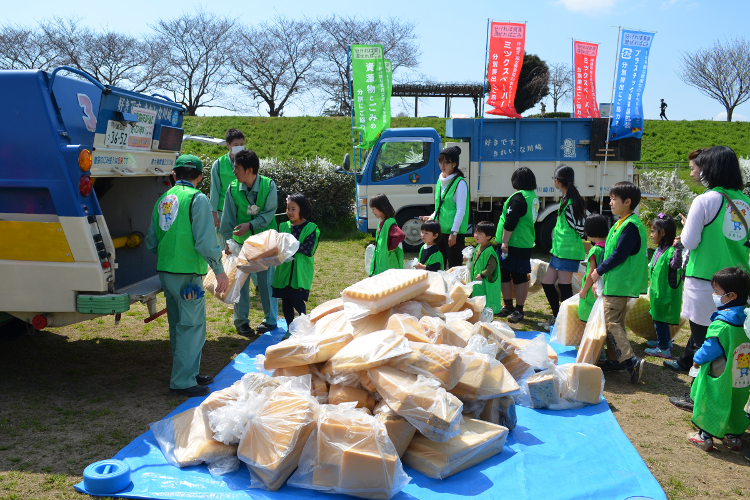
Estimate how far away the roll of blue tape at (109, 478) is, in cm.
267.0
